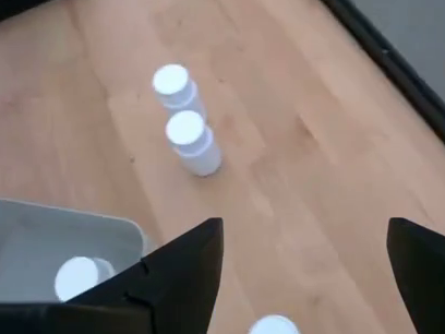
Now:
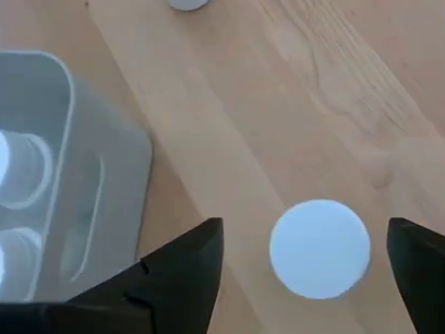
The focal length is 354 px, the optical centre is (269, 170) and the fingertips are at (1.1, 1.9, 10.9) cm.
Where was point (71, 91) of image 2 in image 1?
[144, 244]
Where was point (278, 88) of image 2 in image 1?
[255, 233]
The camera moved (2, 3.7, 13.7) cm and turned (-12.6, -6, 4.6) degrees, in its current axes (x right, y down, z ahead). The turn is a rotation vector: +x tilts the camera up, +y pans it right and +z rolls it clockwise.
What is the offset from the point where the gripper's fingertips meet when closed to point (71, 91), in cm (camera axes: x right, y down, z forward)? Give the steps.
In image 1: (144, 244)
Lens distortion: small
Corrected for the turn = (144, 244) rotated by (12.6, 6, -4.6) degrees = (190, 172)
Parallax in x = 190 - 71 = 119 px
Pixels from centre = 190 - 269 = -79 px
Depth = (focal length * move right - pixels from centre * move ahead) / parallax = (354 * 2 - (-79) * 13.7) / 119 = (708 - (-1082.3)) / 119 = 1790.3 / 119 = 15.0 cm
Right of the camera = (x - centre x) * depth / focal length = (71 - 269) * 15.0 / 354 = -8.4 cm
Down from the camera = (y - centre y) * depth / focal length = (91 - 170) * 15.0 / 354 = -3.3 cm
Offset = (right, down, depth) - fingertips = (-8.4, -3.3, 15.0) - (1.1, 1.9, 10.9) = (-9.5, -5.2, 4.1) cm
Is that point where the fingertips would close? no
